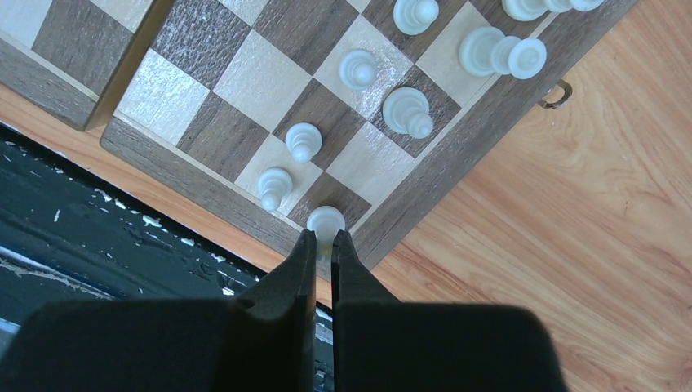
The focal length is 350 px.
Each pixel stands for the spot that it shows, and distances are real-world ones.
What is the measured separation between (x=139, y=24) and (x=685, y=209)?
0.31 m

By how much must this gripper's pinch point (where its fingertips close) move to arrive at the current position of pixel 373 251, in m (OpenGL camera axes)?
(0.022, -0.011, -0.038)

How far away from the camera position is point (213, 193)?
0.544 feet

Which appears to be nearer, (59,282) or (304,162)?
(304,162)

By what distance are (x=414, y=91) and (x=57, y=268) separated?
226 mm

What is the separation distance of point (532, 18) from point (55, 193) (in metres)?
0.25

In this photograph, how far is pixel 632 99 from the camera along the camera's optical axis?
0.599 ft

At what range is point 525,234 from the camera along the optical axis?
217 mm

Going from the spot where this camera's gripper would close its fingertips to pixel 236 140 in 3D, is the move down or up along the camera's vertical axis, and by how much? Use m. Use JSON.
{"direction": "up", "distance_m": 0.043}

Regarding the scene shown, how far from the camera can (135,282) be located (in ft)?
0.71

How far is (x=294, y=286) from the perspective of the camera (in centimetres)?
8.6

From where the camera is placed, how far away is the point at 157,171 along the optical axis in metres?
0.16

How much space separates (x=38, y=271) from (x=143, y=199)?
0.268 feet

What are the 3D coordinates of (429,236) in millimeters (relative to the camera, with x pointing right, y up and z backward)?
(53, -26, -214)

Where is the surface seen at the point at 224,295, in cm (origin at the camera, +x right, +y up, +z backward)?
(-7.6, -6.5, -22.5)

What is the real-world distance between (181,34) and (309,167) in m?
0.07

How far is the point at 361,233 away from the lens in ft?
0.59

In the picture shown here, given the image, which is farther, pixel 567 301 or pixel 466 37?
pixel 567 301

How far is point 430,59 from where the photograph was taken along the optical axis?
145 mm

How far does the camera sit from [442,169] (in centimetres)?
16.8

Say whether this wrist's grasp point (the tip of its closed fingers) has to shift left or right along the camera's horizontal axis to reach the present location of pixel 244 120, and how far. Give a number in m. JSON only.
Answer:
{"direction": "left", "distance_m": 0.037}

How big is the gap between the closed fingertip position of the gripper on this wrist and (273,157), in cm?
4.5

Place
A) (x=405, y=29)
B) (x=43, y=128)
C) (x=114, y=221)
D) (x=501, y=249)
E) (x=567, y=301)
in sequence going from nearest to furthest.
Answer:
(x=405, y=29), (x=43, y=128), (x=114, y=221), (x=501, y=249), (x=567, y=301)

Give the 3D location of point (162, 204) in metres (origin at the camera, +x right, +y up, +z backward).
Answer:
(-0.101, -0.006, -0.196)

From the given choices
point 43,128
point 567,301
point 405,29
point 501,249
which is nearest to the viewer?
point 405,29

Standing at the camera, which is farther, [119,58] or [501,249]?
[501,249]

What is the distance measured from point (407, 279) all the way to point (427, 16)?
0.511 feet
